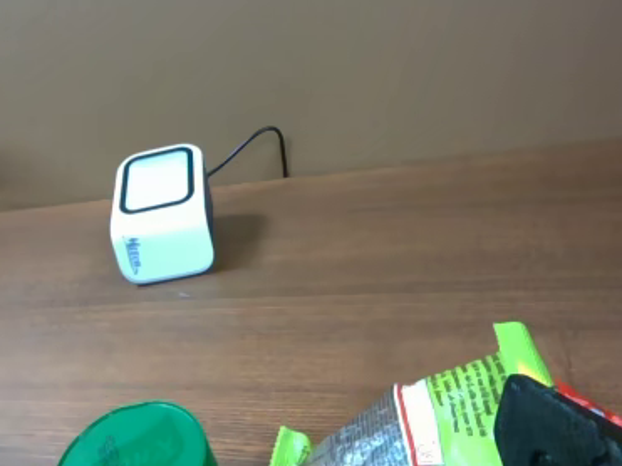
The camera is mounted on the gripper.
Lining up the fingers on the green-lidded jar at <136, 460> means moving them 4 centimetres to the left and 12 centimetres down.
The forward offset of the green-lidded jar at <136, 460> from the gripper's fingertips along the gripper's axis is 9 centimetres.
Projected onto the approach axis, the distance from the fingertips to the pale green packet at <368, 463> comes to 10 centimetres.
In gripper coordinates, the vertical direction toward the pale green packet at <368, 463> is down.
